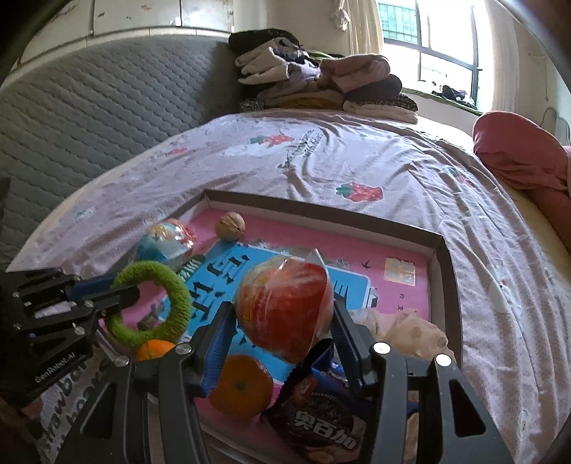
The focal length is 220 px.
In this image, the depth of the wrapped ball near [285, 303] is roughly 9.2 centimetres.
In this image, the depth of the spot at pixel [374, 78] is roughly 73.0 centimetres.
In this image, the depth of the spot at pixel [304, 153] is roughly 41.4 centimetres.
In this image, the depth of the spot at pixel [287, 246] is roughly 22.7 centimetres.
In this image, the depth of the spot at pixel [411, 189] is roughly 30.7 centimetres.
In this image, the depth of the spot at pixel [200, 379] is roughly 6.4 centimetres.
